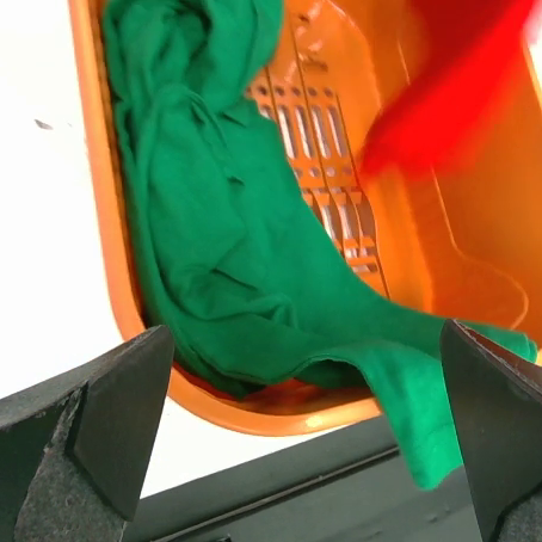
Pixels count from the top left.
> How far from the camera would you say the cloth seen at x=257, y=295 is?
[A] 13 inches [B] 20 inches
[A] 13 inches
> Is the cloth seen at x=257, y=295 on the gripper's right or left side?
[A] left [B] right
[A] left
> how far forward along the tool axis is the orange basket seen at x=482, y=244 relative to the finger tips
[A] 14 inches [B] 29 inches [C] 6 inches
[C] 6 inches
